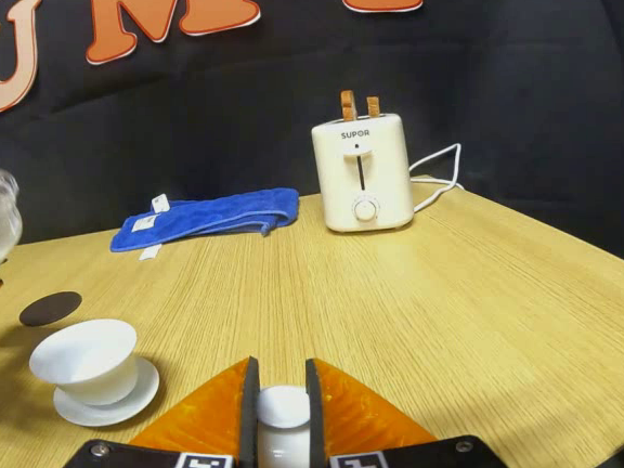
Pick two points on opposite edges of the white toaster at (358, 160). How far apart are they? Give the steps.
Actual span ≈ 12.1 cm
Endpoints: (316, 167), (405, 154)
Span in pixels = √((405 − 316)² + (167 − 154)²) = 90 px
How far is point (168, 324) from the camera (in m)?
0.314
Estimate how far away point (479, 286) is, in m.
0.269
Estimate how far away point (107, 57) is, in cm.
63.0
